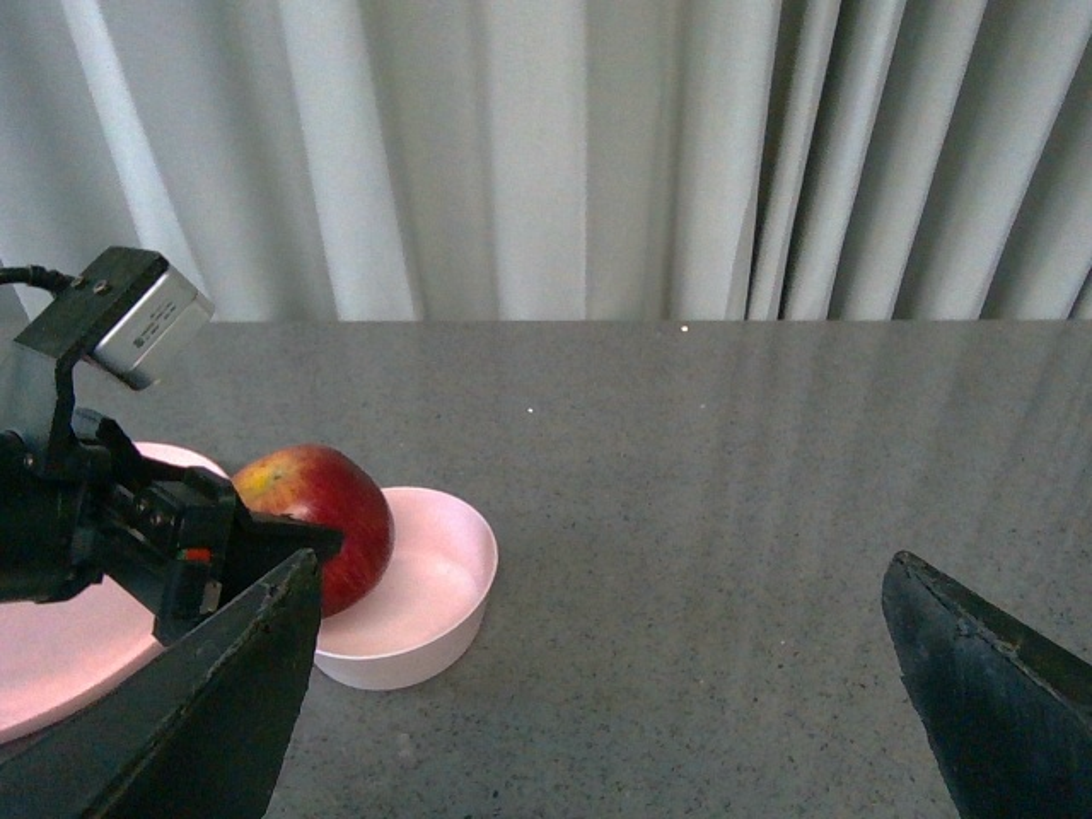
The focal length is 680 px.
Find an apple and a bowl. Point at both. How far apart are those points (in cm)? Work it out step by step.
Apple: at (309, 482), depth ≈ 32.6 cm
Bowl: at (415, 623), depth ≈ 37.7 cm
Difference in the image plane ≈ 9.3 cm
Depth difference = 37.7 − 32.6 = 5.1 cm
Straight-line distance = √(difference in the image plane² + depth difference²) = √(9.3² + 5.1²) = 10.6 cm
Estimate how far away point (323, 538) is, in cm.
31.5
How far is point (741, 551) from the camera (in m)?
0.429
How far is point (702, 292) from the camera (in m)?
0.685
